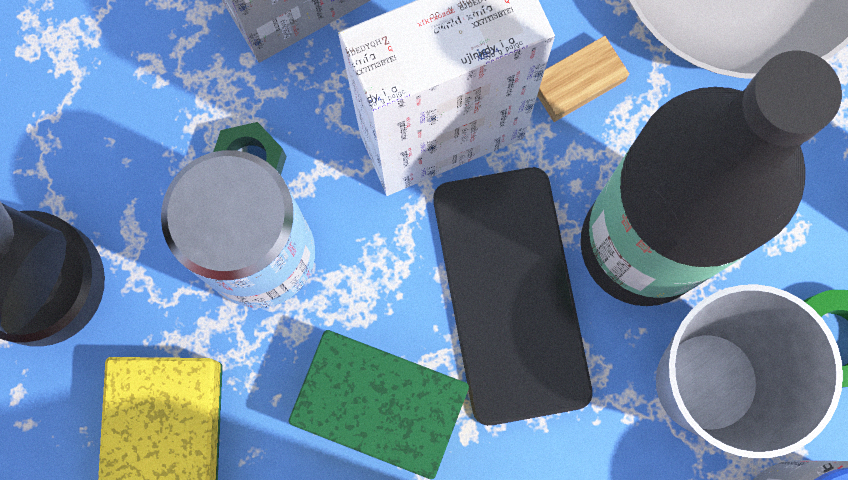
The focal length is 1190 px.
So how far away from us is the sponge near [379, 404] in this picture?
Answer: 0.659m
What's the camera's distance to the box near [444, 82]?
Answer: 0.541m
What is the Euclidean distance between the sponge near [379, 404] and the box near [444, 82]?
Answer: 0.204m
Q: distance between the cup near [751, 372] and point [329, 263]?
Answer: 0.254m
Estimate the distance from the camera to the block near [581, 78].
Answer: 0.711m
